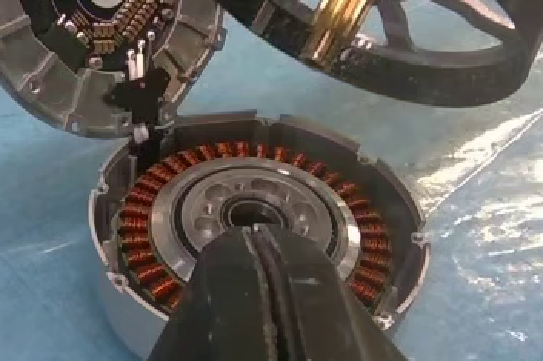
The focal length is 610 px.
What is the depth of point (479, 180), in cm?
24.8
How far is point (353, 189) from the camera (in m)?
0.18
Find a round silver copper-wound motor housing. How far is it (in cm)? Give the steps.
Location: (233, 171)
Edges: (96, 246), (418, 208)
Size in pixels = √((418 − 96)² + (246 − 208)²) = 324 px
Actual size ≈ 9.5 cm
Distance = focal length × actual size ÷ size in pixels = 610 × 9.5 ÷ 324 = 17.9 cm
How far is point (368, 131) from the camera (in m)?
0.27
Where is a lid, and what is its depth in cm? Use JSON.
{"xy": [93, 19], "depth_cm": 18.4}
